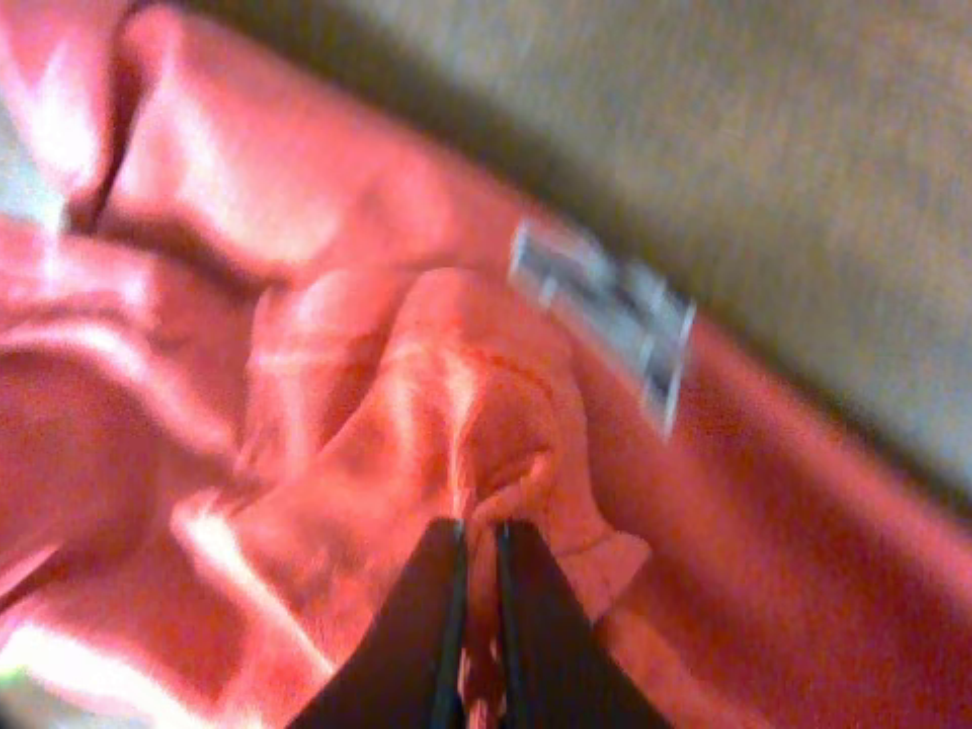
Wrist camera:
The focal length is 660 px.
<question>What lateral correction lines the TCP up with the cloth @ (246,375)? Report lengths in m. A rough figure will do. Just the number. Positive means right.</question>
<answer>-0.05</answer>
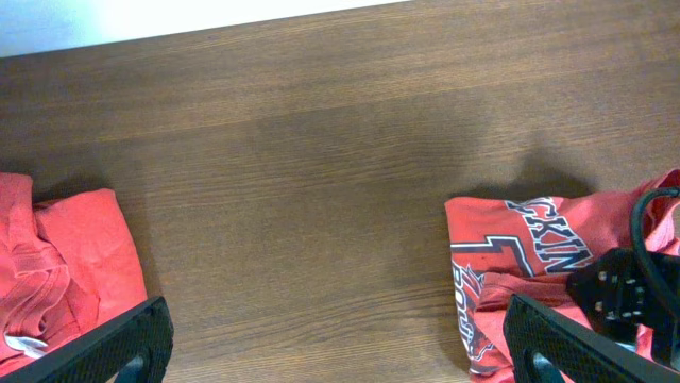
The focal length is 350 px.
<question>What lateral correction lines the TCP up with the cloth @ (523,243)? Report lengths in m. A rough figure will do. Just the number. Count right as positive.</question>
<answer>0.18</answer>
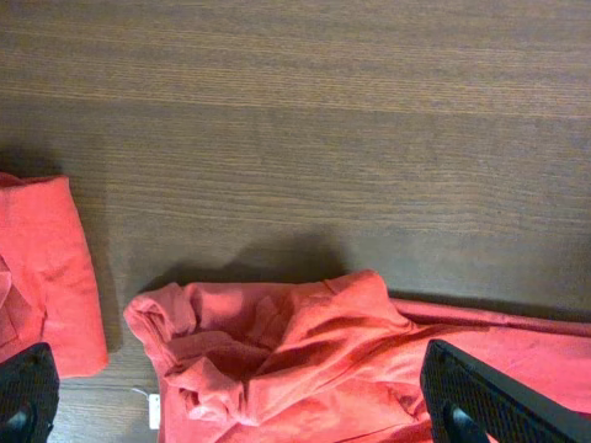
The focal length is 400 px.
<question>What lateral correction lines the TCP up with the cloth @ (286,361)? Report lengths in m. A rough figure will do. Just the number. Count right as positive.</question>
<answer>0.03</answer>
